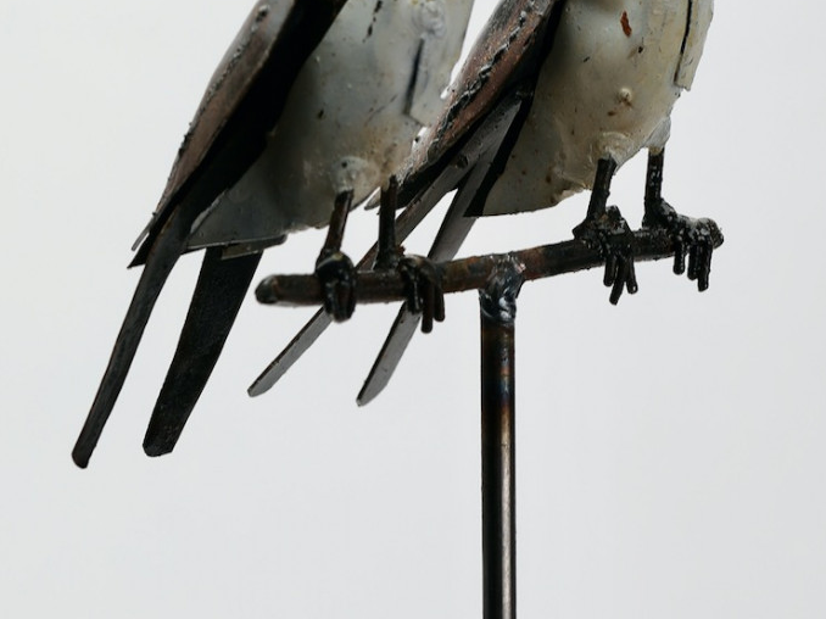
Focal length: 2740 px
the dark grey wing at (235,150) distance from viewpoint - 25.5 inches
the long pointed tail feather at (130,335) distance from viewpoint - 26.1 inches
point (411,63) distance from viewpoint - 24.7 inches
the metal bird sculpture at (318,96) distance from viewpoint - 25.0 inches
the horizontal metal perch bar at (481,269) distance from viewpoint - 26.0 inches
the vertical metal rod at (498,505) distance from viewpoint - 26.3 inches
